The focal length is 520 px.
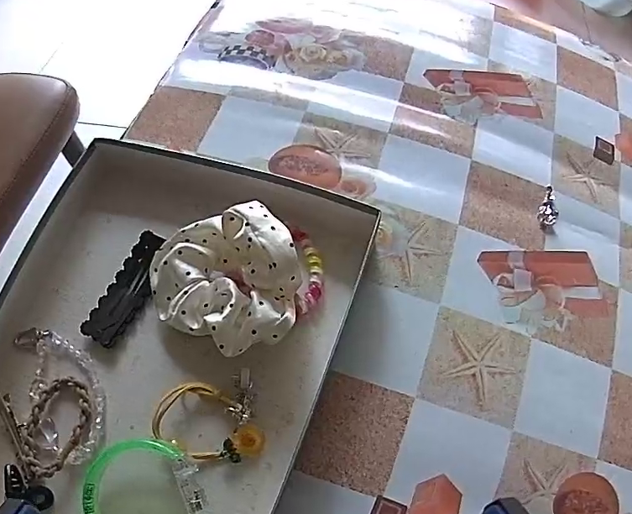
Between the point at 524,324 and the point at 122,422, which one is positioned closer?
the point at 122,422

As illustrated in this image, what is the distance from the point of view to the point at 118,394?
29.0cm

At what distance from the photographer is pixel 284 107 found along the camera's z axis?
0.41m

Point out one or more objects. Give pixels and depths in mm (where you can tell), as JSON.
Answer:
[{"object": "green bangle", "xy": [148, 507]}, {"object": "checked tablecloth", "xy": [483, 373], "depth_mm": 307}, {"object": "small silver charm", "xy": [548, 217], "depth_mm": 360}, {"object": "tray", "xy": [324, 322]}]

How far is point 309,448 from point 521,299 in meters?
0.17

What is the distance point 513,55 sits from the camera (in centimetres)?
44.0

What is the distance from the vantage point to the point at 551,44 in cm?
45.1

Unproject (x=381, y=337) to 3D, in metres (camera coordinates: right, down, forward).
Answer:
(0.041, 0.049, 0.317)

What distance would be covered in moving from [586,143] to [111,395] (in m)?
0.42

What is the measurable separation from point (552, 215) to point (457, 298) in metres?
0.11

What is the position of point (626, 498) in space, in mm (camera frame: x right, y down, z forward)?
(211, 144, 269)

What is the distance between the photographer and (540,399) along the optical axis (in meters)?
0.30

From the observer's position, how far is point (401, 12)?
46.2cm

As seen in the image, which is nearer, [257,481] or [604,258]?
[257,481]

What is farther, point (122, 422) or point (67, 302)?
point (67, 302)

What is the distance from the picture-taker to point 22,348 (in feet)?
0.99

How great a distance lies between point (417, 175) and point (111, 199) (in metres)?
0.22

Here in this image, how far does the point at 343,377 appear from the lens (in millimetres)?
304
